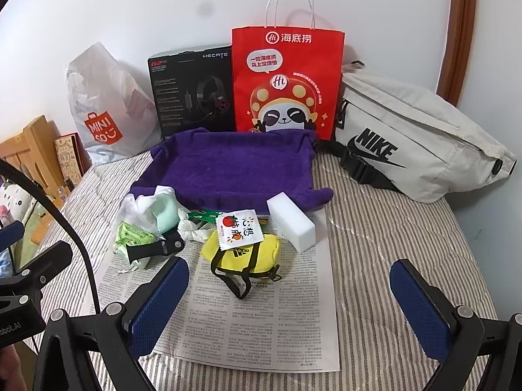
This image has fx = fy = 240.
[request] If a strip of tape covers one side edge of the picture far enough to hide the white sponge but not the mint-green roll, which edge is it on: left or right?
[reply] right
[request] Would the mint-green roll get closer to the centre if the camera's view shifted right?
[reply] no
[request] If I add a logo on one half, which half keeps it off the green tissue pack, right or left?
[reply] right
[request] If one person said the green tissue pack is left of the small white tomato packet at pixel 238,230 and another said the small white tomato packet at pixel 238,230 is left of the green tissue pack, which claim would be wrong, the first claim or the second claim?
[reply] the second claim
